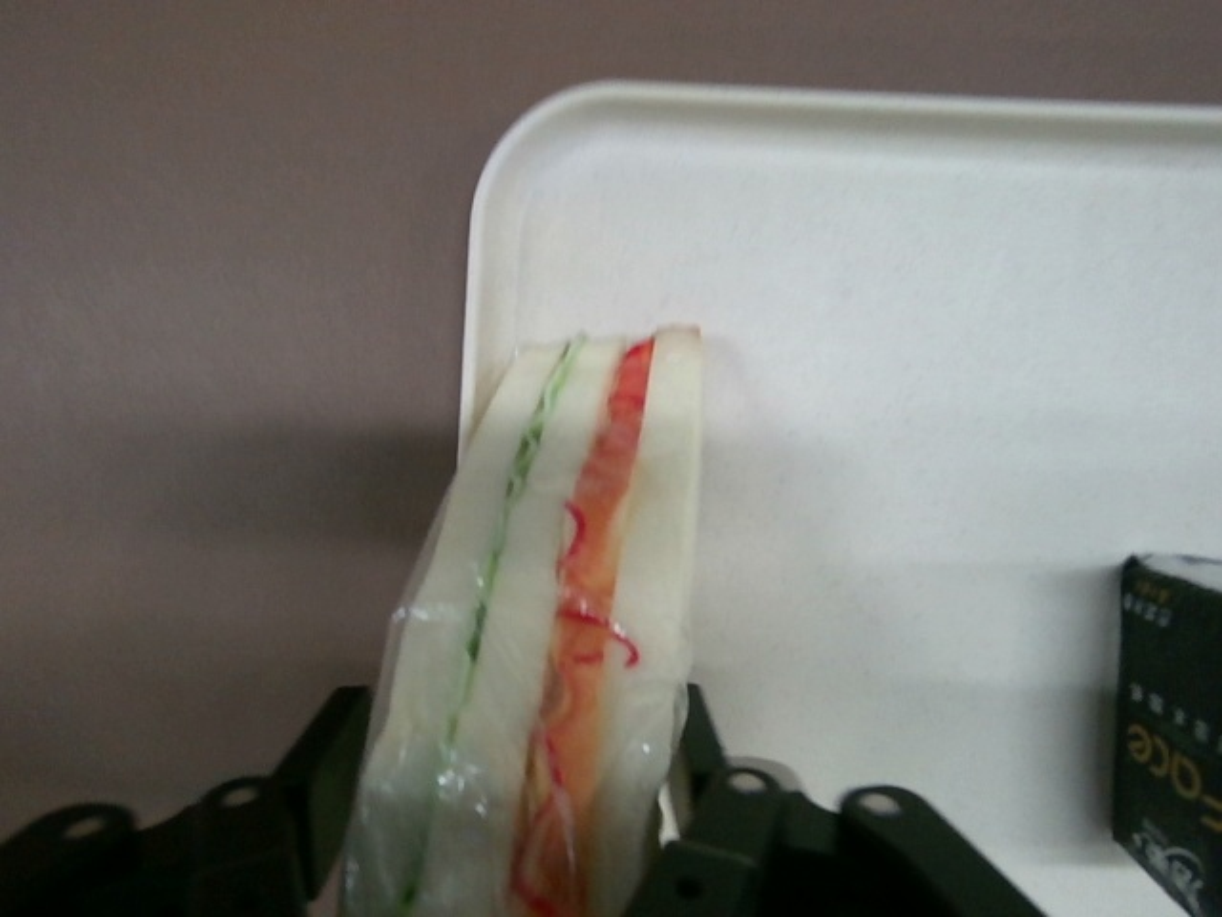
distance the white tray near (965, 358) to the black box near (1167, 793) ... 11.3 centimetres
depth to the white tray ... 19.2 centimetres
